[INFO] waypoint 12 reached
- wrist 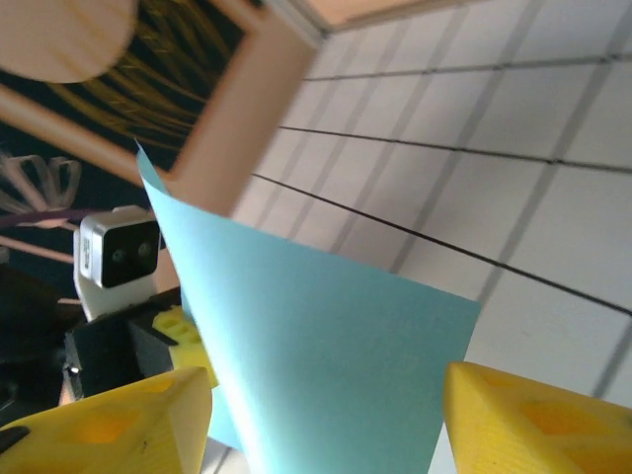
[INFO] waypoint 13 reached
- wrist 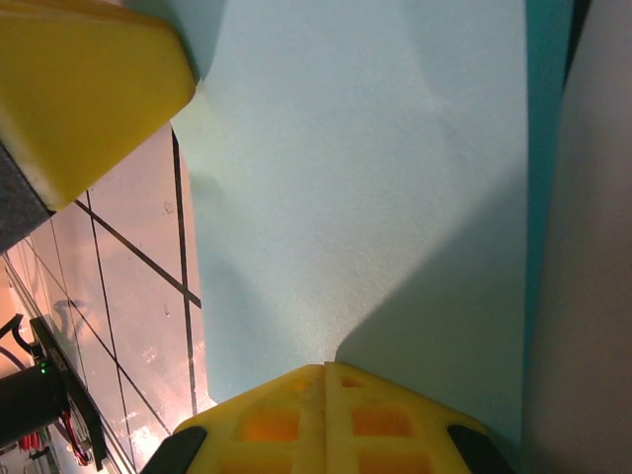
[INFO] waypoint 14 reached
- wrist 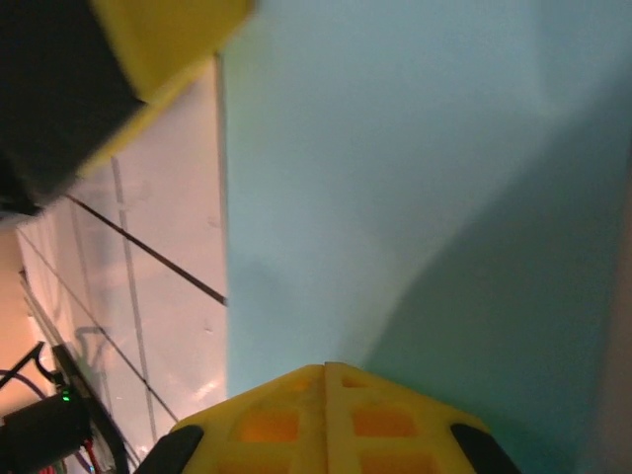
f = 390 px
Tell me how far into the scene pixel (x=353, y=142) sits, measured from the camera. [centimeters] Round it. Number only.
9
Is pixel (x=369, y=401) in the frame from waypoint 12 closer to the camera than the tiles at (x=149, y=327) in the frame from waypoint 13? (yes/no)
Yes
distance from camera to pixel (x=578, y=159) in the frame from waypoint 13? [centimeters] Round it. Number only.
5
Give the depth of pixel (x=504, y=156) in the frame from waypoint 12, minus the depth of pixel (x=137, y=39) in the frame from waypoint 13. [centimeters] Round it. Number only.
30
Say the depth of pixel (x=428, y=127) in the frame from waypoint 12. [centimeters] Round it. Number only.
46
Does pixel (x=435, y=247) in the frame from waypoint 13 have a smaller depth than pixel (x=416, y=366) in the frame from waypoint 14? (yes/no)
Yes
